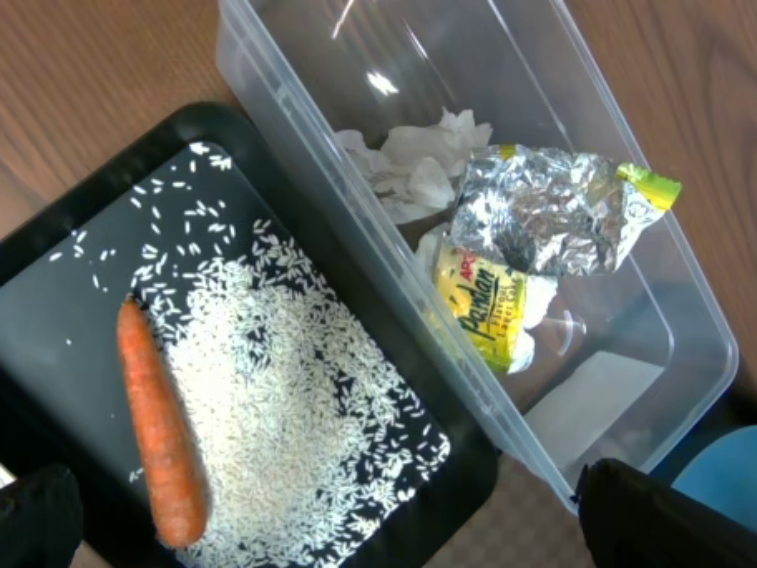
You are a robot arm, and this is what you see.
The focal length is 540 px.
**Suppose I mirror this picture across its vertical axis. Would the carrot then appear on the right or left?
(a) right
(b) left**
(a)

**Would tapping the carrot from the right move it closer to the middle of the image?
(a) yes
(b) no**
(b)

